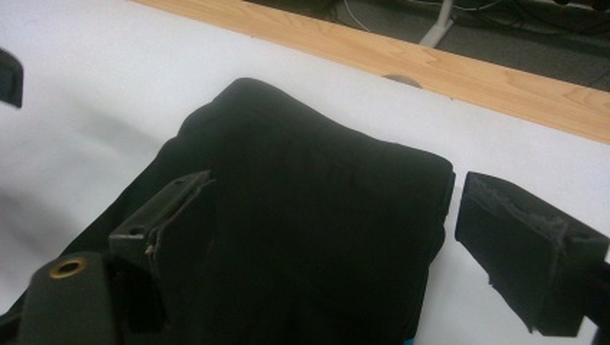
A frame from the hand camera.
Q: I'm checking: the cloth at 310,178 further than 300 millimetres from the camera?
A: no
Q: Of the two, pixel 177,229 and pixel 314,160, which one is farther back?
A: pixel 314,160
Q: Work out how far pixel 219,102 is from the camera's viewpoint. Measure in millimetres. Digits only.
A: 215
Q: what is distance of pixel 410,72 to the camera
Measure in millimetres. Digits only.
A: 306
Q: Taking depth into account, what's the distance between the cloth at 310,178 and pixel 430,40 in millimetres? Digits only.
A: 1433
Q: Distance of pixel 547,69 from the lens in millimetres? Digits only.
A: 1260
